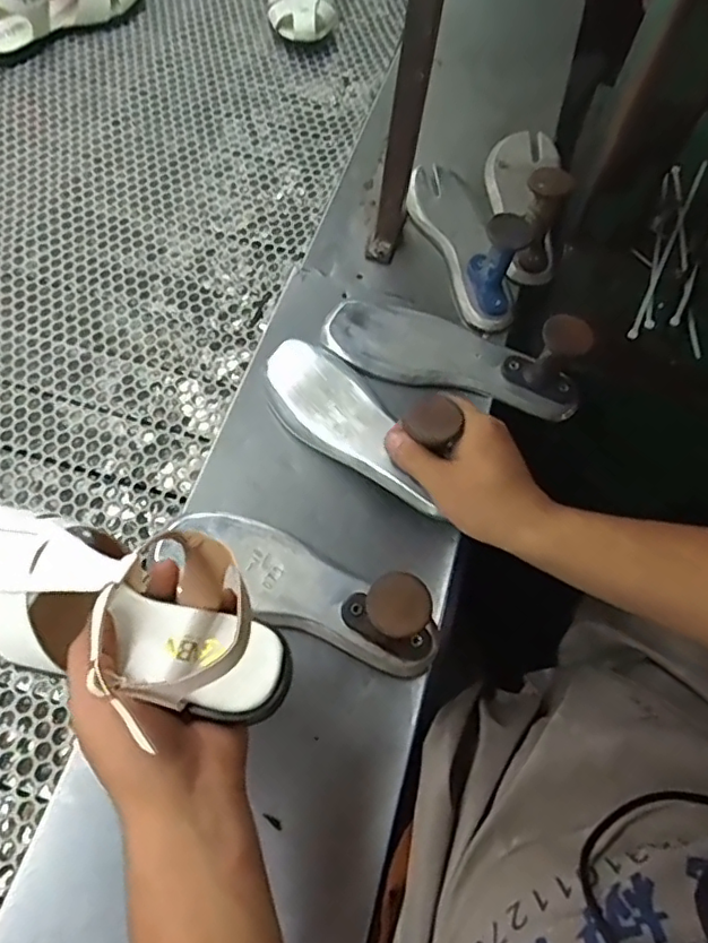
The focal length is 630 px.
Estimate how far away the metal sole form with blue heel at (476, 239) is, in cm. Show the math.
Endpoints: (417, 167), (502, 331)
True size ~ 19.7 cm
Size in the image = sqrt((502 - 417)**2 + (331 - 167)**2) = 185 px
Depth = focal length * true size / size in the image = 630 * 19.7 / 185 = 67.1 cm
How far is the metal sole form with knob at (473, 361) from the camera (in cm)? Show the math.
Endpoints: (321, 334), (578, 394)
True size ~ 25.3 cm
Size in the image = sqrt((578 - 321)**2 + (394 - 334)**2) = 264 px
Depth = focal length * true size / size in the image = 630 * 25.3 / 264 = 60.4 cm
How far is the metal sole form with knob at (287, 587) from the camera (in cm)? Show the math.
Endpoints: (169, 528), (438, 637)
True size ~ 22.6 cm
Size in the image = sqrt((438 - 169)**2 + (637 - 528)**2) = 290 px
Depth = focal length * true size / size in the image = 630 * 22.6 / 290 = 49.1 cm
